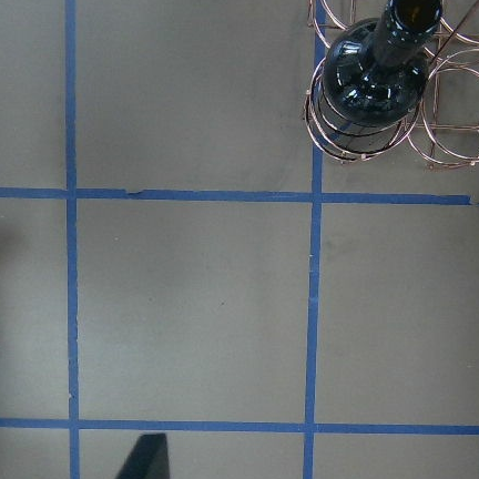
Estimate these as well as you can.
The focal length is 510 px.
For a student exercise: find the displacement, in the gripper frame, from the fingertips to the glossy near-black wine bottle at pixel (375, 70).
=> right 1.8 inches, up 6.2 inches and forward 6.8 inches
